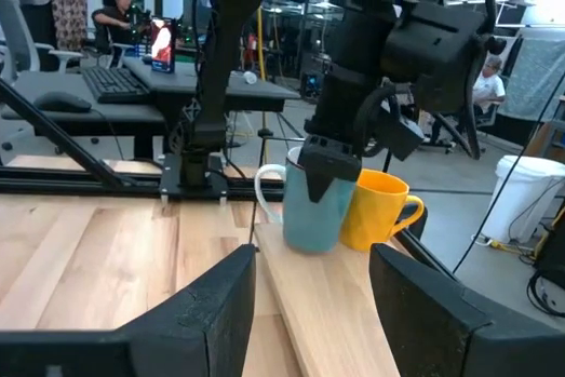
How far should you strafe to line up with the orange mug seen at x=380, y=199?
(A) left 11.6 centimetres
(B) right 11.6 centimetres
(B) right 11.6 centimetres
How far must I push the gripper forward so the fingertips line up with the blue mug seen at x=311, y=220?
(A) 30.5 centimetres
(B) 57.9 centimetres
(A) 30.5 centimetres
How far does the hand have to reach forward to get level with the orange mug seen at x=380, y=199?
(A) 22.8 centimetres
(B) 48.4 centimetres
(C) 33.2 centimetres
(C) 33.2 centimetres
